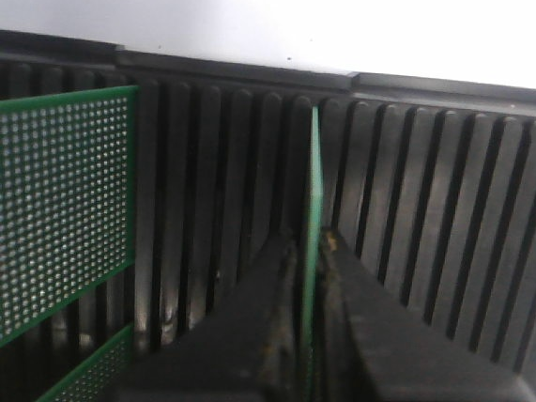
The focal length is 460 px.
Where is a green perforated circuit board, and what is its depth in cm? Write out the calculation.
Pixel: (66, 143)
Opposite edges: (68, 93), (68, 302)
Size in pixels = 302 - 93 = 209 px
Physical size: about 5.8 cm
Depth = focal length * physical size / size in pixels = 460 * 5.8 / 209 = 12.8 cm
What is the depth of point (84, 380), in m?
0.139
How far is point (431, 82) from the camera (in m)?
0.174
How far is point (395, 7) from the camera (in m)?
0.170
